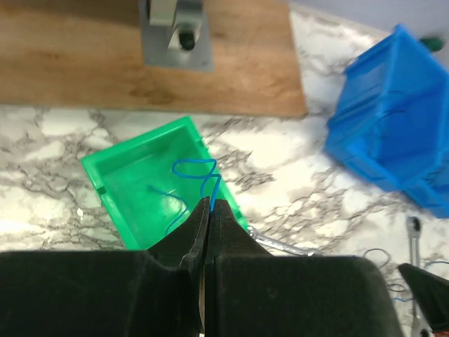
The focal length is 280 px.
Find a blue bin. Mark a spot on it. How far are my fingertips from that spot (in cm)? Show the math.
Where the fingertips would meet: pixel (214, 206), depth ≈ 14.9 cm
Blue bin: pixel (389, 126), depth ≈ 55.3 cm
Forward = object depth - fingertip depth = 55.3 - 14.9 = 40.4 cm
Right of the fingertips ≈ 33.6 cm
Down from the fingertips ≈ -11.2 cm
Straight-line distance = √(forward² + right² + down²) = √(40.4² + 33.6² + (-11.2)²) = 53.7 cm
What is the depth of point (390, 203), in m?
0.533
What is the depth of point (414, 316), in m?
0.498
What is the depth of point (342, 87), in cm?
53.8
